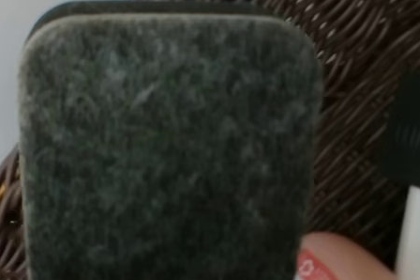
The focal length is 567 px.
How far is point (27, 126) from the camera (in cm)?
9.7
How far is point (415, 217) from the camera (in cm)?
19.2
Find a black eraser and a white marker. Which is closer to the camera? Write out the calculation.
Black eraser: at (167, 192), depth ≈ 10.2 cm
White marker: at (417, 244), depth ≈ 19.1 cm
Comparison: 10.2 < 19.1
Answer: black eraser
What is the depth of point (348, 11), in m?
0.207
